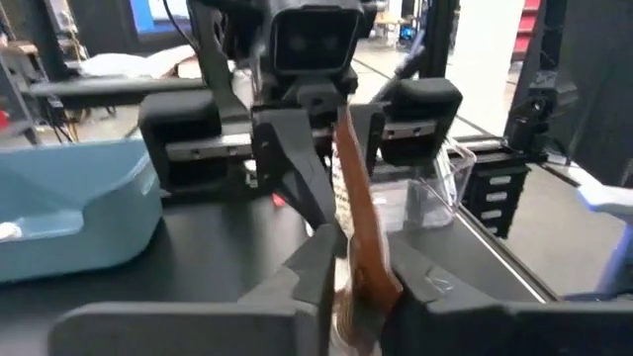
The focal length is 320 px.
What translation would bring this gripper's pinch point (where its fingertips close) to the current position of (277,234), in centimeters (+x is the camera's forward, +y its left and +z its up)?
(35.9, 7.1, -6.0)

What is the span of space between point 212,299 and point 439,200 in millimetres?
353

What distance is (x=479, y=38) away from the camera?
3.625 metres

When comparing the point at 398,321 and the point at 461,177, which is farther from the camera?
the point at 461,177

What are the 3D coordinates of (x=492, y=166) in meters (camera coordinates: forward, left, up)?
(0.643, -0.348, 0.029)

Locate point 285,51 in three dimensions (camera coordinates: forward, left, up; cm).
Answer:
(17.3, 1.8, 7.0)

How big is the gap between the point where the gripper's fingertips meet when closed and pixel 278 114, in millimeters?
82

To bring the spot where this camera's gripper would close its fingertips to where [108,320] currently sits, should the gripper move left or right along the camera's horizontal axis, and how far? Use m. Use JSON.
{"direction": "left", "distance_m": 0.034}

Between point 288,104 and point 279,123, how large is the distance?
1.9 cm

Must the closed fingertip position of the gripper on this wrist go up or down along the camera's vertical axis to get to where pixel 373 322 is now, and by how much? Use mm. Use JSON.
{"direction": "down", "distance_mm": 18}

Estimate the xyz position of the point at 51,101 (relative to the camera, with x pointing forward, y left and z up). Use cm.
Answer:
(82.2, 69.4, 20.7)

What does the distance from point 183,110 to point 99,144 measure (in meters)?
0.432

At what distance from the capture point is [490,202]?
0.672m

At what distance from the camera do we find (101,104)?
2.738 feet

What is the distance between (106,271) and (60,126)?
711 mm

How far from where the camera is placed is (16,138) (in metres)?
2.749

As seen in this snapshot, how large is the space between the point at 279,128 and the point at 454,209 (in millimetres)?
401

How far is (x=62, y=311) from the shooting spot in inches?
14.02

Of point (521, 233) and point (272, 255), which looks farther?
point (521, 233)

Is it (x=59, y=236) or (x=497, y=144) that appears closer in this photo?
(x=59, y=236)

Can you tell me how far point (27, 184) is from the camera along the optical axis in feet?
1.624

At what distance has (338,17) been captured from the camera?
0.163 m

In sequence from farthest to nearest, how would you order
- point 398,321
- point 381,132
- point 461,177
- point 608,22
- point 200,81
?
point 200,81 > point 608,22 > point 461,177 > point 381,132 > point 398,321

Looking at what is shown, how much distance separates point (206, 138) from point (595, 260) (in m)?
2.070

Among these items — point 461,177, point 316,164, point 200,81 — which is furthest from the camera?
point 200,81

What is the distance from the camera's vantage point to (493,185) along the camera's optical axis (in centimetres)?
65.1

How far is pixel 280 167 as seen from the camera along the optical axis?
17.6cm
